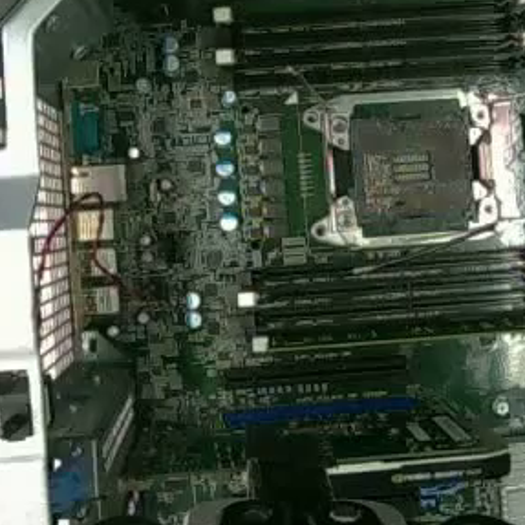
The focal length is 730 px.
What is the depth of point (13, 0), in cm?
22.1
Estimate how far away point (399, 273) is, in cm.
35.6
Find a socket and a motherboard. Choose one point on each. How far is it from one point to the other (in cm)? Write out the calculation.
Socket: pixel (403, 158), depth ≈ 35.8 cm
Motherboard: pixel (192, 216), depth ≈ 35.7 cm
Offset in the image plane ≈ 10.7 cm
Depth offset = 35.8 - 35.7 = 0.1 cm
Total distance = √(offset in the image plane² + depth offset²) = √(10.7² + 0.1²) = 10.7 cm
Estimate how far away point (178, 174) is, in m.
0.358
